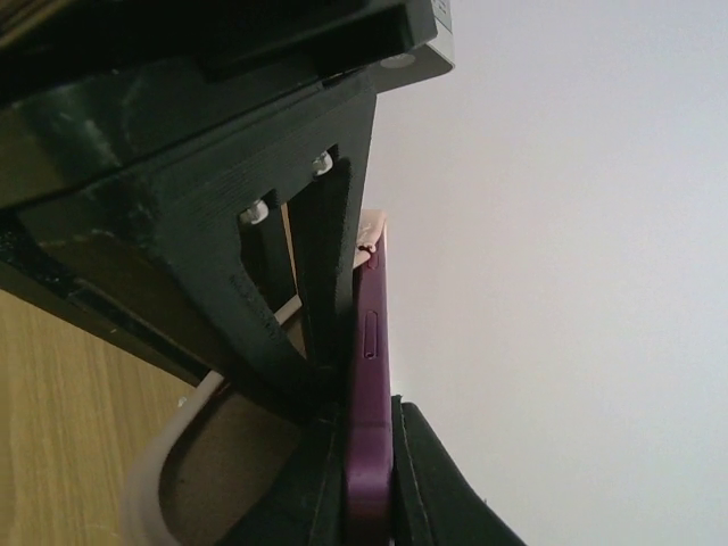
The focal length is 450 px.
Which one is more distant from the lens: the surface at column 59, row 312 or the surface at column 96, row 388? the surface at column 96, row 388
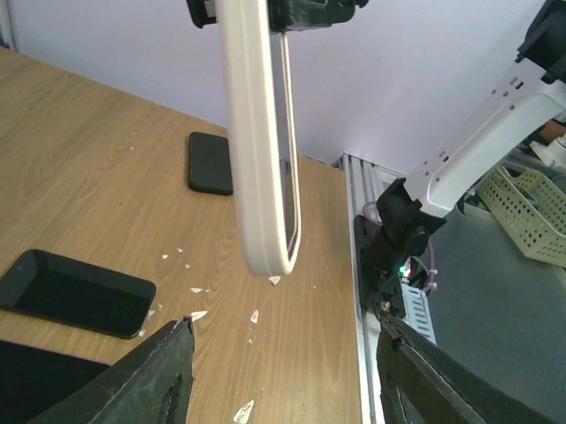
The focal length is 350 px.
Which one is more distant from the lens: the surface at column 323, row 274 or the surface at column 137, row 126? the surface at column 137, row 126
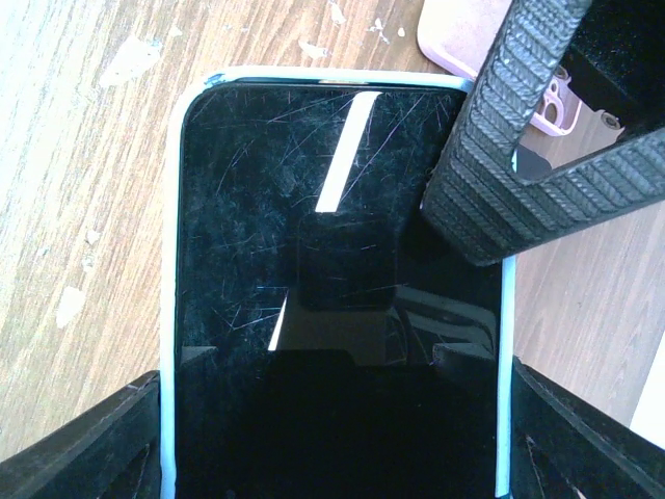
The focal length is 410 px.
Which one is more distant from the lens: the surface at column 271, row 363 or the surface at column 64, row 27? the surface at column 64, row 27
